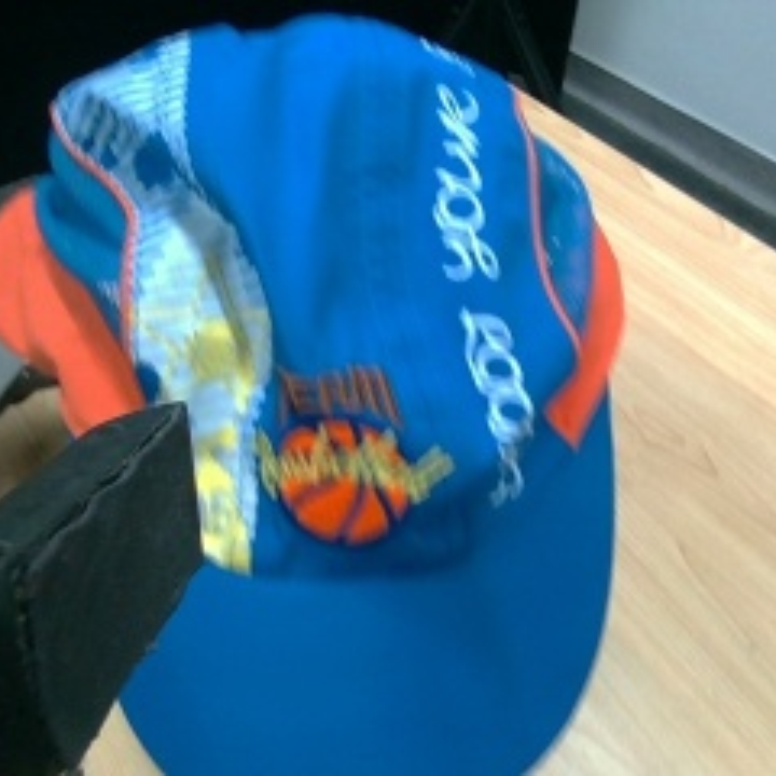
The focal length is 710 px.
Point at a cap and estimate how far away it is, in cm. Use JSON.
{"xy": [405, 389], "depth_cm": 15.6}
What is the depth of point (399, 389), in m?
0.155
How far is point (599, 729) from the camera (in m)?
0.311
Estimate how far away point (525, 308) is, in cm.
16.9
